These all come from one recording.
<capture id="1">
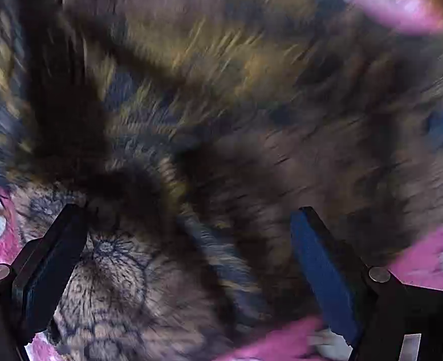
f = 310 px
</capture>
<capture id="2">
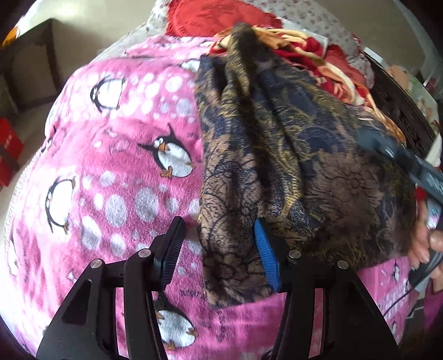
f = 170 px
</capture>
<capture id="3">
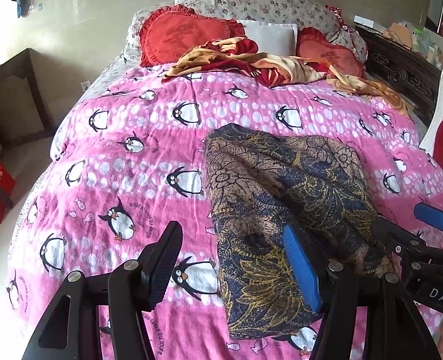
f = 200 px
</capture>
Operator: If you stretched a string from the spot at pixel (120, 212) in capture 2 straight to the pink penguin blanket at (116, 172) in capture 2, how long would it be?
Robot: My estimate is 1.3 in.
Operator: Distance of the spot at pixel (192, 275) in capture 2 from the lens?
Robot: The camera is 4.3 in from the spot at pixel (192, 275) in capture 2.
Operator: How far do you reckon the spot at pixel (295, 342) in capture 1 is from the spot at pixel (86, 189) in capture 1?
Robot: About 6.5 in, straight-line.
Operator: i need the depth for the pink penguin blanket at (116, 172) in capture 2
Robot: It's 4.6 in away.
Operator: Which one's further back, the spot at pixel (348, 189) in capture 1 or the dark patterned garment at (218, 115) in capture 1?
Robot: The spot at pixel (348, 189) in capture 1 is the more distant one.
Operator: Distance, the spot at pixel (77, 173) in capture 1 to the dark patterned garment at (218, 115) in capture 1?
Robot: My estimate is 3.6 in.
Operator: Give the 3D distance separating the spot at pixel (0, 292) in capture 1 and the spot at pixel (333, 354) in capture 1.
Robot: I get 8.4 in.
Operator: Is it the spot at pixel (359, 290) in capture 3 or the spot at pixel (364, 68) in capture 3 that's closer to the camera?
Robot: The spot at pixel (359, 290) in capture 3.
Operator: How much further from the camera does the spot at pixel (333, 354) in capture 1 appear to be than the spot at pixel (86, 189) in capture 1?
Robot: About 1.6 in further away.
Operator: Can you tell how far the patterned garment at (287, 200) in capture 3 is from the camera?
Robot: The depth is 9.0 in.
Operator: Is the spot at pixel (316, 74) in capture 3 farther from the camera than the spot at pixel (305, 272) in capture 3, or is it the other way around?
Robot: The spot at pixel (316, 74) in capture 3 is the more distant one.
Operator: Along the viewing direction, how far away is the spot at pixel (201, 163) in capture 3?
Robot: That's 12.4 in.
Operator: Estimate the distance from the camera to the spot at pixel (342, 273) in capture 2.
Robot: Looks like 2.2 in.
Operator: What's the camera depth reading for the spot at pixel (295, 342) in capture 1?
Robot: Close to 7.4 in.
